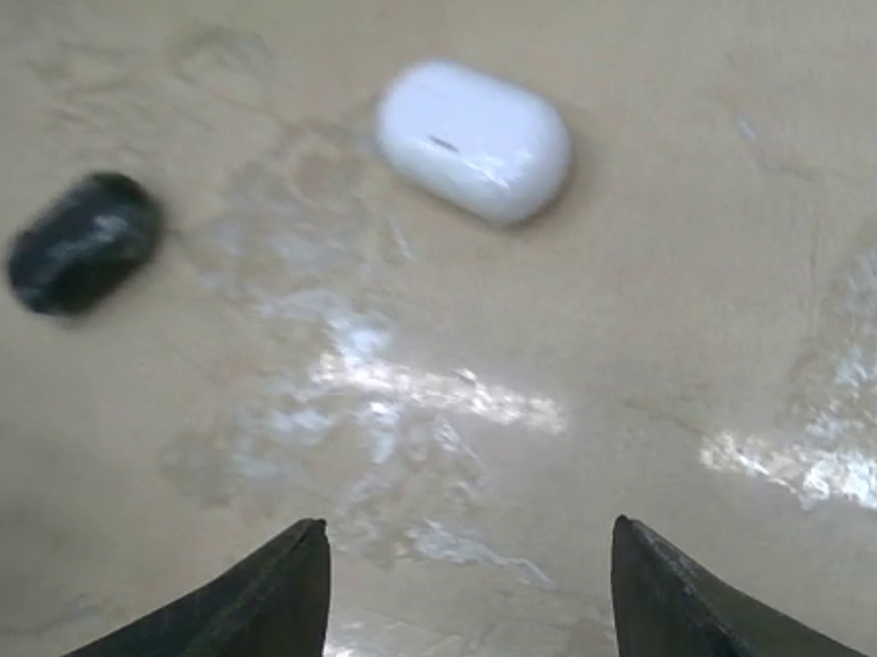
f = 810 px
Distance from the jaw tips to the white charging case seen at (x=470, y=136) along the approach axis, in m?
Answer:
0.143 meters
